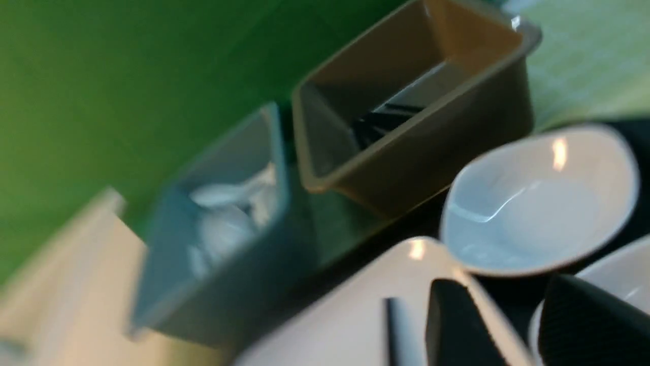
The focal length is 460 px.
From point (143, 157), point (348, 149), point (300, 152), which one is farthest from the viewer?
point (143, 157)

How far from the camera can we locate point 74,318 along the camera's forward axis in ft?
1.586

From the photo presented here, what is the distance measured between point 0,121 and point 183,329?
43.5 centimetres

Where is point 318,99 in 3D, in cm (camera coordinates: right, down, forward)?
(-2.2, -12.5, 62.3)

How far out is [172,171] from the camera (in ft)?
2.321

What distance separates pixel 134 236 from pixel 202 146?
0.528ft

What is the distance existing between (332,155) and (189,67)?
0.277 metres

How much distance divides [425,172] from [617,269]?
0.188 metres

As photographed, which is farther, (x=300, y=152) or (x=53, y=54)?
(x=53, y=54)

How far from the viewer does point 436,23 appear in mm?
592

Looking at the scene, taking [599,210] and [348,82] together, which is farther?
[348,82]

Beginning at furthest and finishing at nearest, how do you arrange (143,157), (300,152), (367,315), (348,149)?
(143,157) → (348,149) → (300,152) → (367,315)

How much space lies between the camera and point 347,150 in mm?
544

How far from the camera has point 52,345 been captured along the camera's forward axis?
0.444 m

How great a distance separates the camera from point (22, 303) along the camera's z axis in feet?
2.391

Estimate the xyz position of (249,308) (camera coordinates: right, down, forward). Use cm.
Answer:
(-9.1, 12.4, 48.9)

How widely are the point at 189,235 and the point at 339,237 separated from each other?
0.815ft

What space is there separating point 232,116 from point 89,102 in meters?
0.196

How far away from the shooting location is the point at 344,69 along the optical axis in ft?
2.052

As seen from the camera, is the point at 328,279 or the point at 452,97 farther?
the point at 328,279

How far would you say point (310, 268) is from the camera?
1.542 ft

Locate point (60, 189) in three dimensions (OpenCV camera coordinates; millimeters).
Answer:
(-423, -3, 714)

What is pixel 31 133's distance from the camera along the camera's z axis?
664 millimetres
